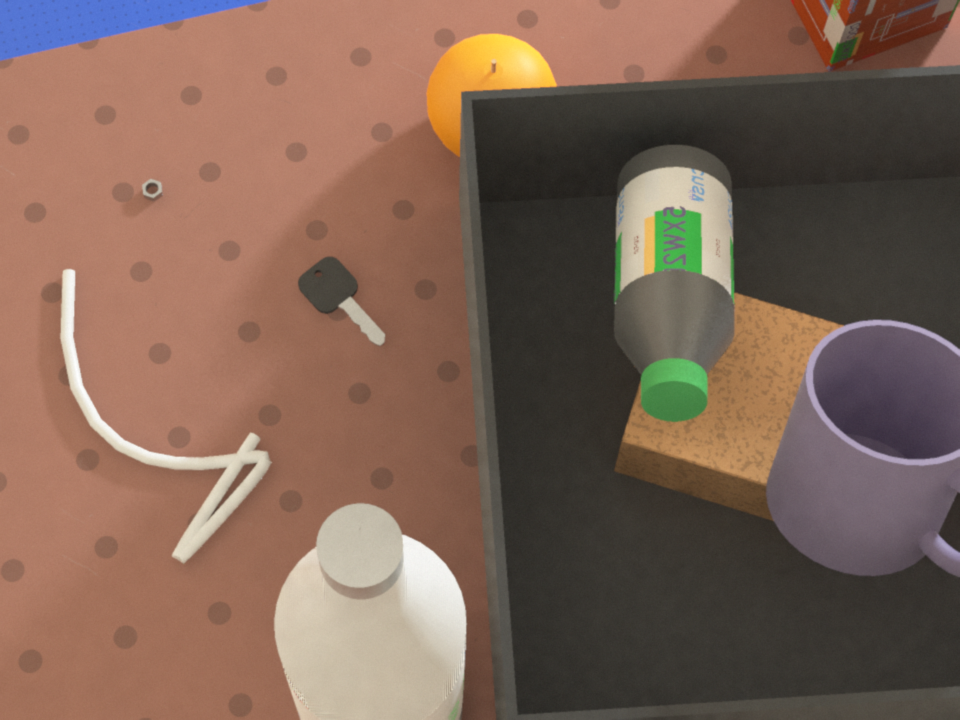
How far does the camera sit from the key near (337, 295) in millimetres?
about 1079 millimeters
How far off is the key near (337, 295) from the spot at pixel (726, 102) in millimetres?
about 223 millimeters
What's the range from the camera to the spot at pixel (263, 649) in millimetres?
about 1017 millimeters
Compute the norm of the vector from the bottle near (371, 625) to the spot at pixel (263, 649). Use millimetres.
about 258 millimeters
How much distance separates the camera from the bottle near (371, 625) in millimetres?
about 772 millimeters
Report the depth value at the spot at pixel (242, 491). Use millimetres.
about 1038 millimeters
